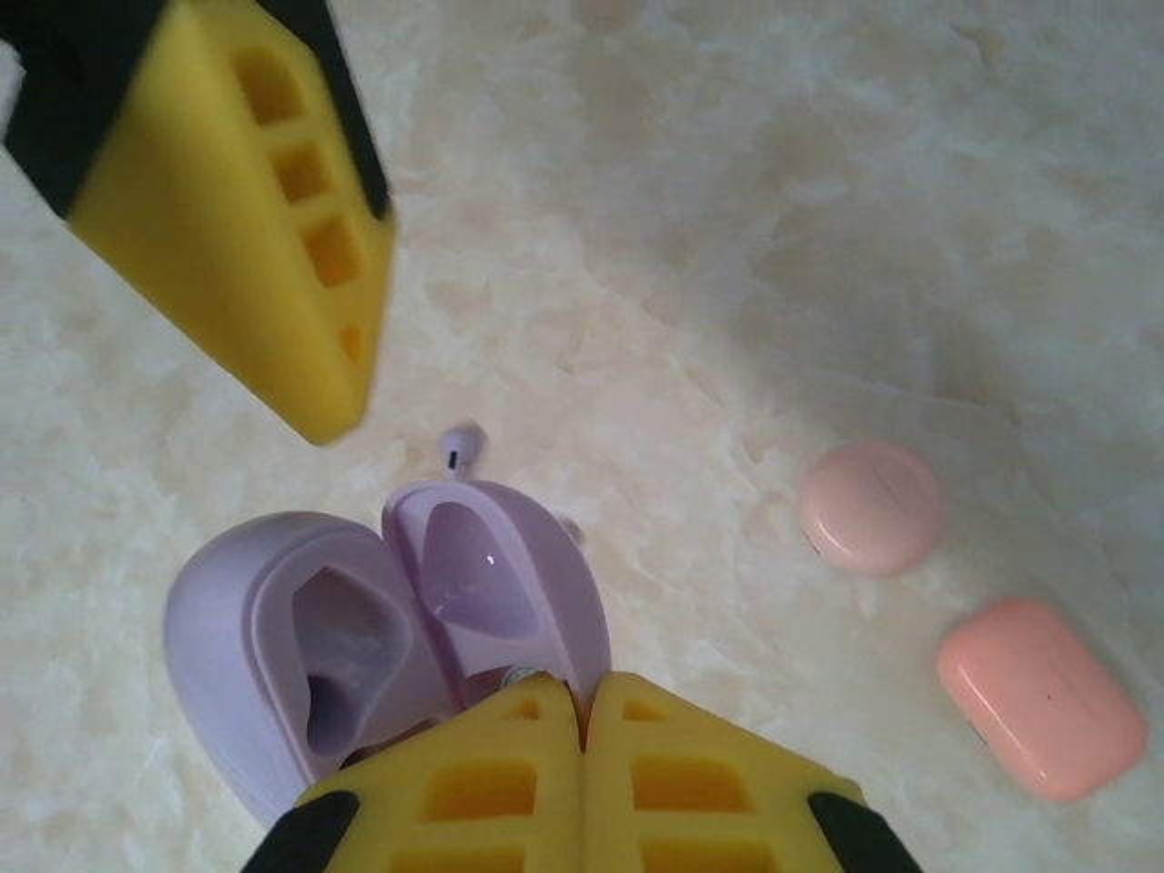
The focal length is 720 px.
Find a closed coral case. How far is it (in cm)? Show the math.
Position in the image: (1041, 697)
Endpoints: (985, 741), (1096, 658)
Apparent size = sqrt((1096 - 985)^2 + (741 - 658)^2) = 139 px
Physical size: about 4.4 cm
Depth = focal length * physical size / apparent size = 720 * 4.4 / 139 = 22.8 cm
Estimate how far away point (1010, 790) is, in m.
0.236
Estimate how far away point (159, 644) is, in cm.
30.6
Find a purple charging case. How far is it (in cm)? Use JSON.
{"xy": [391, 628], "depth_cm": 10.1}
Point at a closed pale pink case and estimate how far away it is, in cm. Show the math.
Position in the image: (875, 506)
Endpoints: (801, 507), (943, 507)
Apparent size = 943 - 801 = 142 px
Physical size: about 4.8 cm
Depth = focal length * physical size / apparent size = 720 * 4.8 / 142 = 24.3 cm
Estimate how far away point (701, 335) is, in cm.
30.5
